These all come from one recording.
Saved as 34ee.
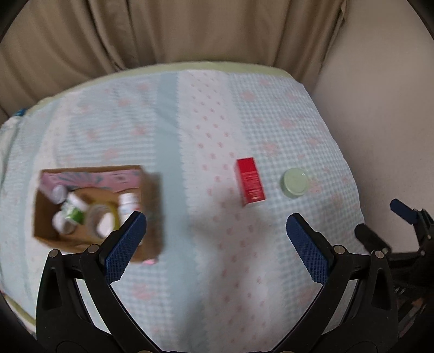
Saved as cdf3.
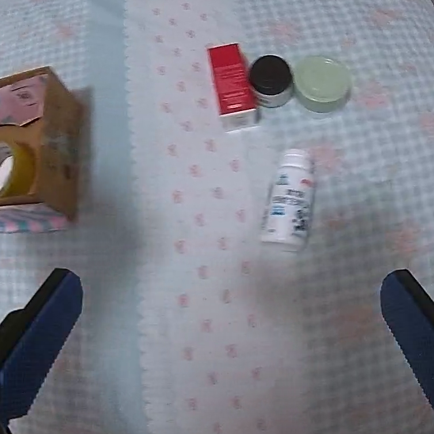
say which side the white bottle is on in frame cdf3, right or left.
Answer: right
